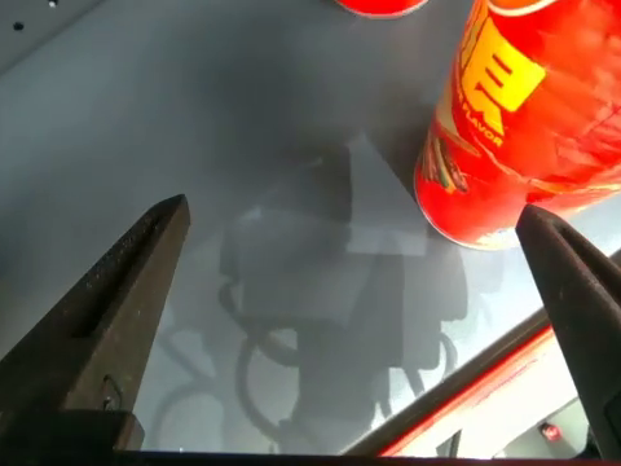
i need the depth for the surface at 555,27 6.8 centimetres from the camera.
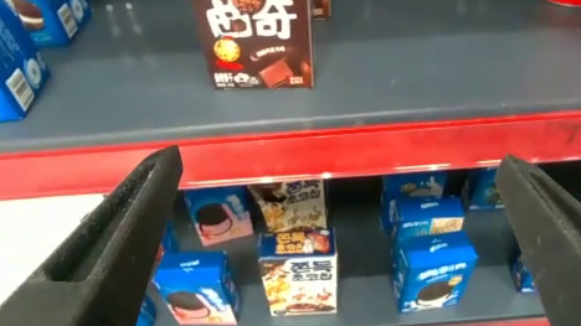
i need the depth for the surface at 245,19 32.3 centimetres from the camera.
